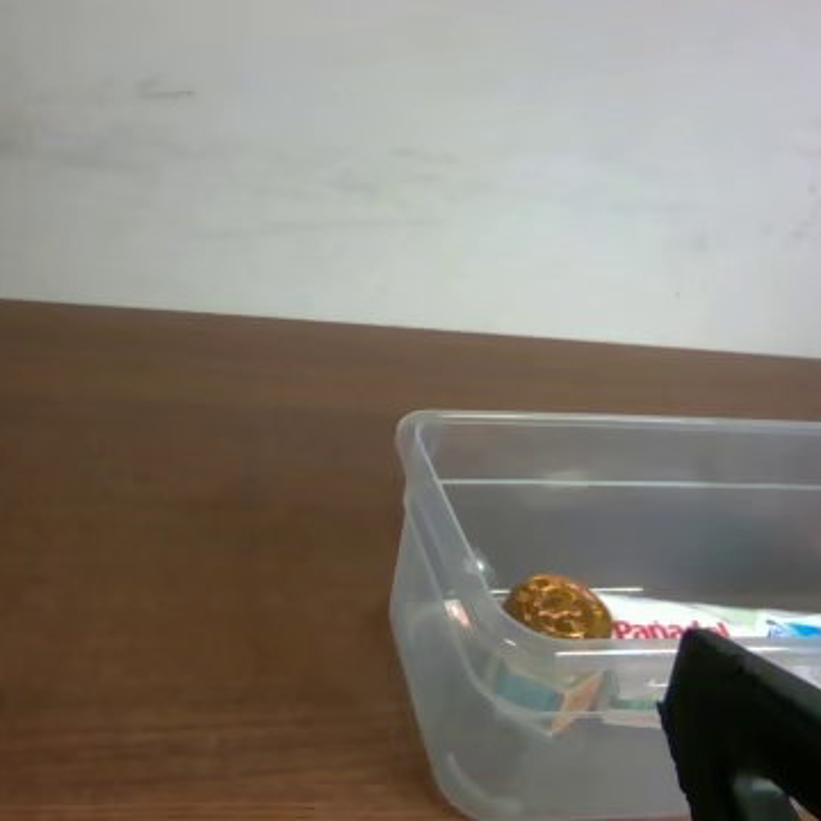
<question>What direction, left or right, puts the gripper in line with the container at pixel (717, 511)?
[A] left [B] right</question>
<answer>B</answer>
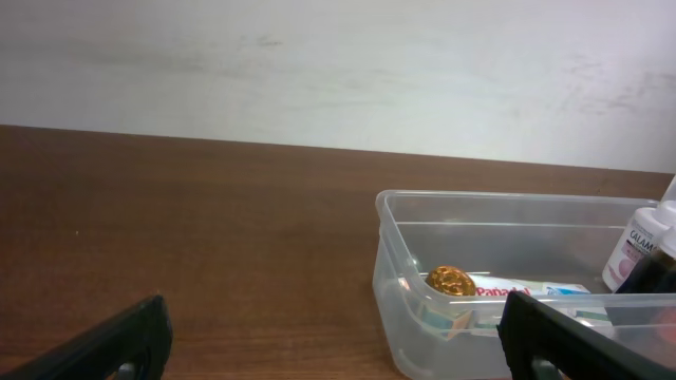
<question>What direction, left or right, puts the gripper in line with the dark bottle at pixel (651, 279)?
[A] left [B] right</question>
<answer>B</answer>
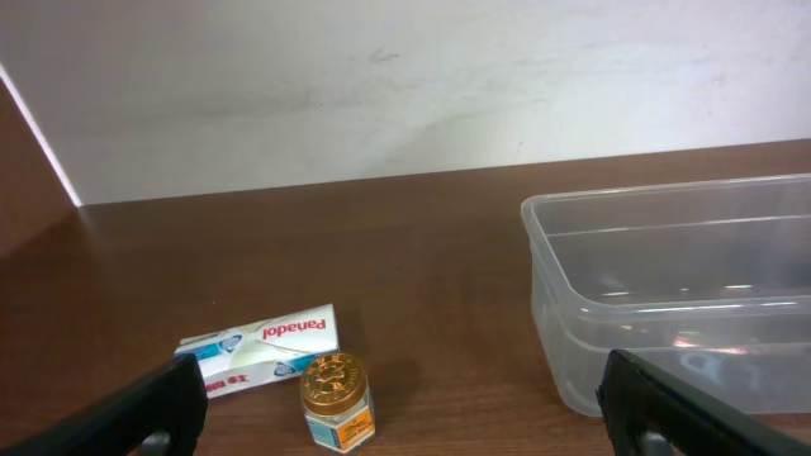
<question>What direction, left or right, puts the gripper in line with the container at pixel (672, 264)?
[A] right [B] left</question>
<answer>A</answer>
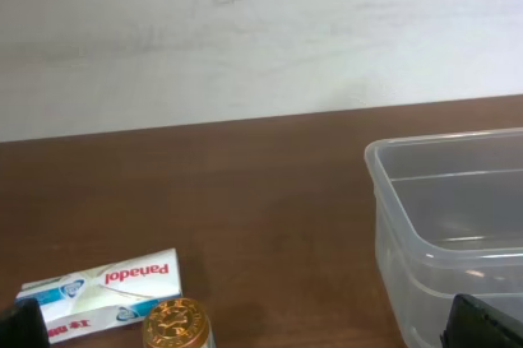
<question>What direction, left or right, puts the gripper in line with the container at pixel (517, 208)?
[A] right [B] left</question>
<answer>A</answer>
